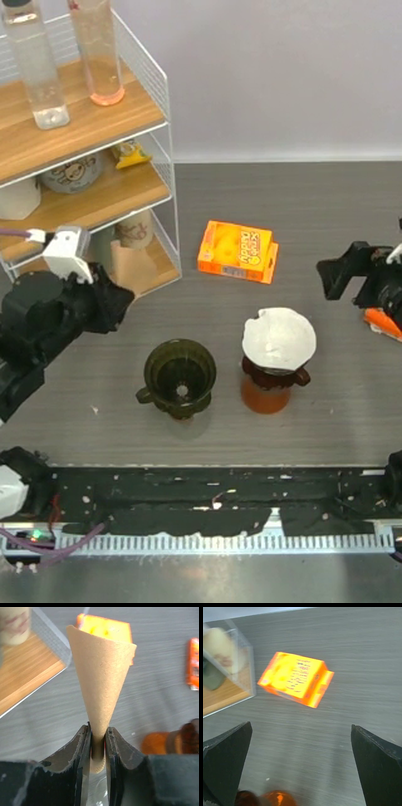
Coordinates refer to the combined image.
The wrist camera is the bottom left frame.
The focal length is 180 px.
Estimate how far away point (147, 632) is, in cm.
55.9
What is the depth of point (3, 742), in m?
0.327
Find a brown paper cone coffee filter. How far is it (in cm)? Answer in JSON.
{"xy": [102, 677], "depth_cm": 9.8}
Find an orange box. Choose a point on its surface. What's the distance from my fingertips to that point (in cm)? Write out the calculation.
Where the fingertips would meet: at (98, 729), depth ≈ 14.9 cm
Orange box: at (109, 627), depth ≈ 45.0 cm
Forward = object depth − fingertip depth = 45.0 − 14.9 = 30.1 cm
Right of the fingertips ≈ 2.2 cm
Down from the fingertips ≈ -21.9 cm
Total distance = √(forward² + right² + down²) = √(30.1² + 2.2² + (-21.9)²) = 37.3 cm
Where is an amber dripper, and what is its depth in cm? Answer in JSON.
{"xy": [196, 735], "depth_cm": 30.8}
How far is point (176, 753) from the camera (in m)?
0.319
